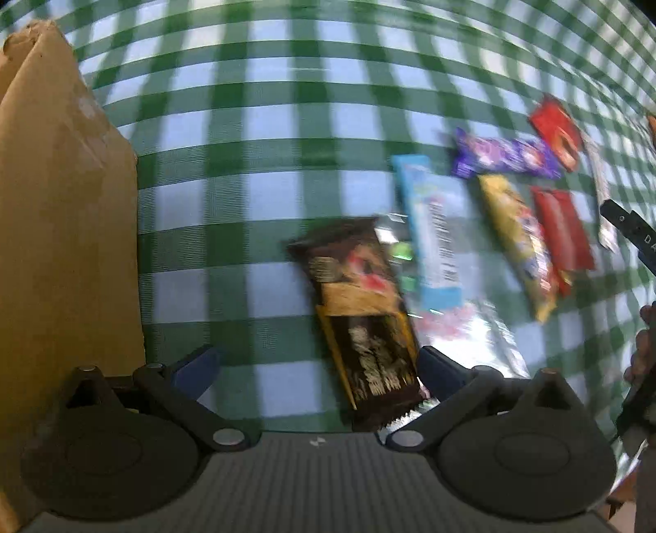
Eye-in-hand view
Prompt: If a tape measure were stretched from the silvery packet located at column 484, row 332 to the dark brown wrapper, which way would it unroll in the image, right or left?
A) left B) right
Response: A)

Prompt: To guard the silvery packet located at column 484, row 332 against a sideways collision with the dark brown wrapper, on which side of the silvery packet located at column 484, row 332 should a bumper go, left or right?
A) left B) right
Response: A)

